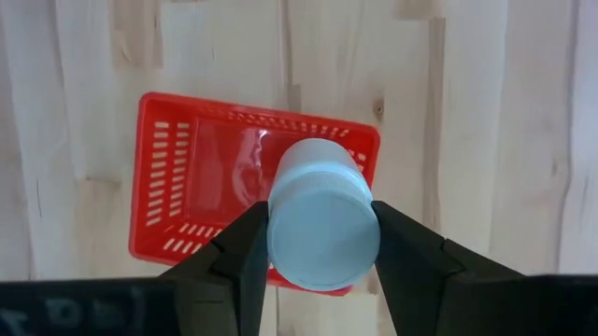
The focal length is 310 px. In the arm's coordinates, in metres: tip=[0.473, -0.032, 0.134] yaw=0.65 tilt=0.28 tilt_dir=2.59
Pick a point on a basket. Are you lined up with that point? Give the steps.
Basket: pixel (212, 144)
Spot straight below the gripper: (327, 220)
Offset right in the image ~ -0.095 m
Offset up in the image ~ 0.024 m
Image right, in the arm's axes = (cos(yaw), sin(yaw)) = (cos(0.65), sin(0.65)) = (0.796, 0.605)
Image up, in the arm's axes = (-sin(yaw), cos(yaw)) = (-0.605, 0.796)
Move = offset right * image right + offset up * image up = -0.095 * (0.796, 0.605) + 0.024 * (-0.605, 0.796) = (-0.090, -0.038) m
Target = tip + move = (0.473, -0.032) + (-0.090, -0.038) = (0.383, -0.070) m
Length of the move = sqrt((-0.090)**2 + (-0.038)**2) = 0.098 m
Lined up (within 0.02 m)? 0.098 >= 0.02, so no
